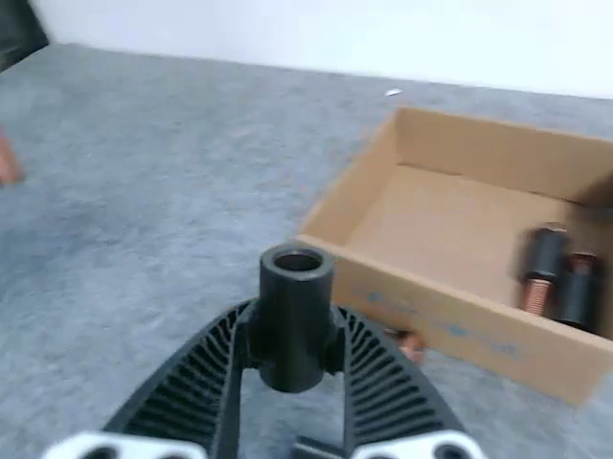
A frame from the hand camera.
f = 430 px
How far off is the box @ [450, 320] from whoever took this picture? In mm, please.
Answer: 209 millimeters
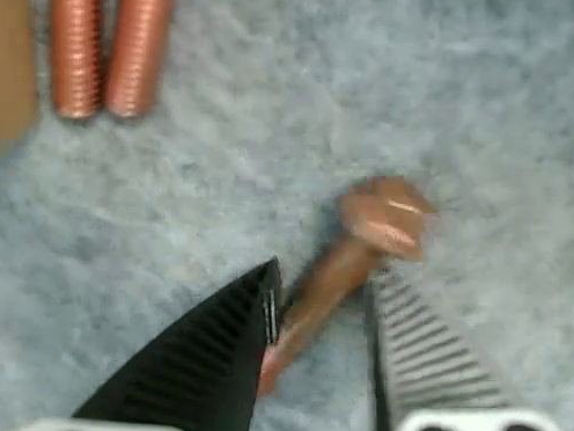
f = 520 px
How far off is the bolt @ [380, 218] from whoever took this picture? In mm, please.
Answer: 106 millimeters
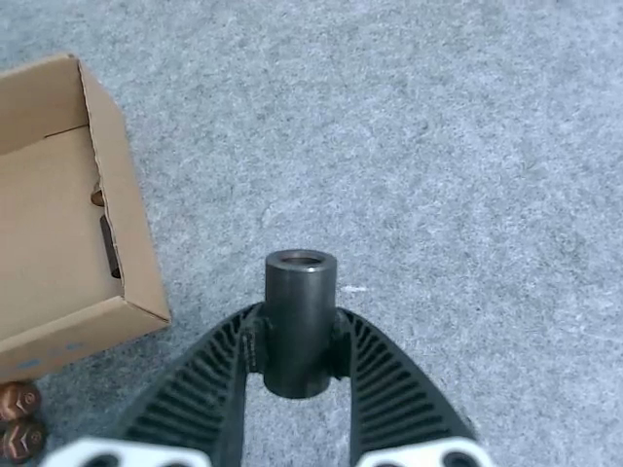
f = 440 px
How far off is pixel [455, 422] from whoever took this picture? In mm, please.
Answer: 83 millimeters
